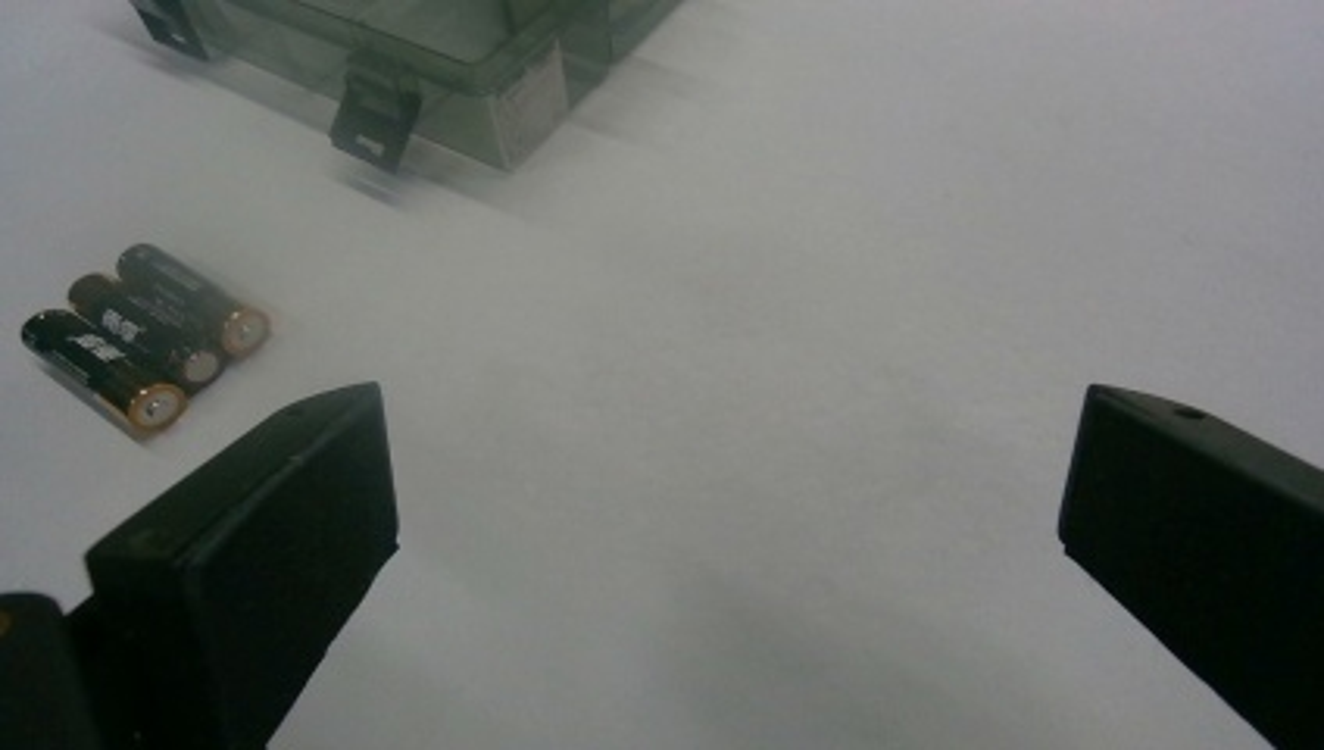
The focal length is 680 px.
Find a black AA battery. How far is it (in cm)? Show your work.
Pixel: (60, 335)
Edges: (88, 389), (117, 349)
Size in pixels = sqrt((117 - 88)^2 + (389 - 349)^2) = 49 px
Physical size ≈ 1.2 cm
Distance from the camera = focal length * physical size / size in pixels = 680 * 1.2 / 49 = 16.7 cm
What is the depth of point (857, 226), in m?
0.21
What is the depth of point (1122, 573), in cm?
8.3
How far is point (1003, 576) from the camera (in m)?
0.15
